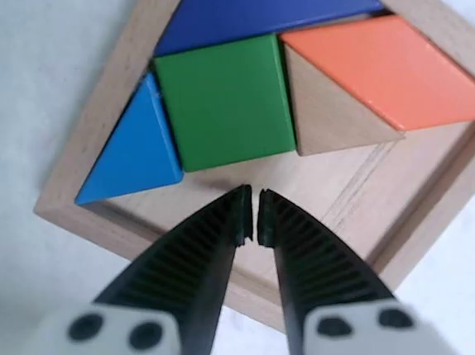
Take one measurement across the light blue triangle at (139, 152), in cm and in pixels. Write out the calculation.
True span ≈ 2.5 cm
Edge pixels: (111, 136), (182, 176)
Apparent span = √((182 − 111)² + (176 − 136)²) = 81 px
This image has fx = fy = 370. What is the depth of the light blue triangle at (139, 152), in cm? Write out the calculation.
Depth = focal length × true span / apparent span = 370 × 2.5 / 81 = 11.4 cm
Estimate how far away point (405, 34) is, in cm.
11.2
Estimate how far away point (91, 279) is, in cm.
13.6
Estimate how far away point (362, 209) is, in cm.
13.5
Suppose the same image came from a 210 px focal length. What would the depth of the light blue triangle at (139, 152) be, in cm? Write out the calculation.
Depth = focal length × true span / apparent span = 210 × 2.5 / 81 = 6.5 cm
